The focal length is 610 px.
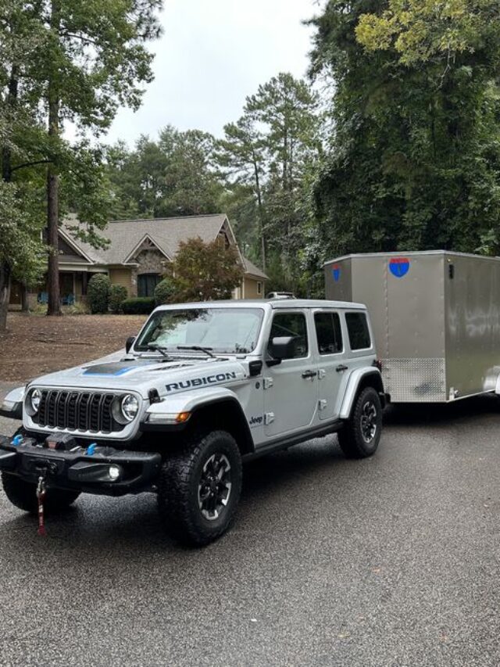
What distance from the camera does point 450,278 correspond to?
9.16m

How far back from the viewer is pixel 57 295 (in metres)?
26.4

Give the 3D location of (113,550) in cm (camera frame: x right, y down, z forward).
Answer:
(-100, 160, 448)

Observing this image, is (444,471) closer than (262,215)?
Yes

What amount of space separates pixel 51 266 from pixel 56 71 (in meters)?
10.1

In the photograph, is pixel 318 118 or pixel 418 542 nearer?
pixel 418 542

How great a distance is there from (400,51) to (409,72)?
3.33ft

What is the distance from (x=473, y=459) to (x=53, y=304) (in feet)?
72.4

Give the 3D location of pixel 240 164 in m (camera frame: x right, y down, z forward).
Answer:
(-0.82, -14.20, 51.22)

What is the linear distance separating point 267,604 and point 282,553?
2.63 feet

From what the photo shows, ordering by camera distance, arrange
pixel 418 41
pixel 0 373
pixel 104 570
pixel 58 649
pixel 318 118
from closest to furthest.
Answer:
pixel 58 649 < pixel 104 570 < pixel 418 41 < pixel 0 373 < pixel 318 118

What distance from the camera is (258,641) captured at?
10.6 feet

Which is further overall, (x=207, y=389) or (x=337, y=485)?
(x=337, y=485)

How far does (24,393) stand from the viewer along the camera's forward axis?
493 centimetres

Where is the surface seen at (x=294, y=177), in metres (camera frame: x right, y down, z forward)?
(3.59, -12.49, 48.66)

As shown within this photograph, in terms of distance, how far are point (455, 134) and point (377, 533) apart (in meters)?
11.8

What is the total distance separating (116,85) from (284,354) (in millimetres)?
16472

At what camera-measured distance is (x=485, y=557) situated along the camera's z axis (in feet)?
14.1

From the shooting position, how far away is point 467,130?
13.9 m

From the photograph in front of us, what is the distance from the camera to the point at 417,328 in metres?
9.18

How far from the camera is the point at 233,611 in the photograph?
3.54 metres

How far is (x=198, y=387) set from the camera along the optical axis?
468cm

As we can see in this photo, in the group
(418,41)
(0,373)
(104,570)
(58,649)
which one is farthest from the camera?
(0,373)
